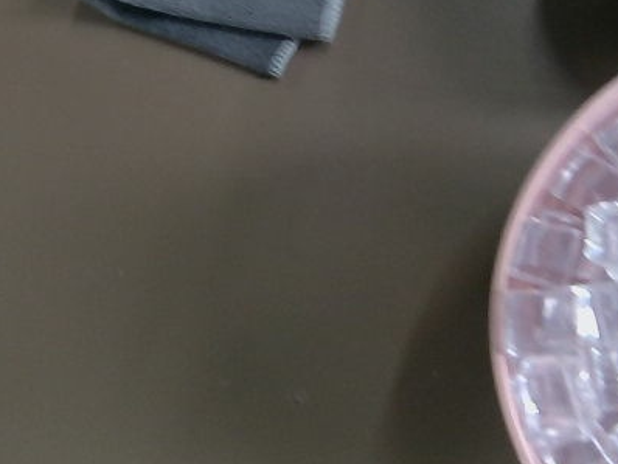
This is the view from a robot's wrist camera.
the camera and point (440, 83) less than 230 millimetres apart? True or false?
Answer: false
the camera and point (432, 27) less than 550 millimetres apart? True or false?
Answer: true
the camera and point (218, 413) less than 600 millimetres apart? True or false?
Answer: true
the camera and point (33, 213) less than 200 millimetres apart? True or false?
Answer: false
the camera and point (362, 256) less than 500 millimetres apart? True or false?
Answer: true
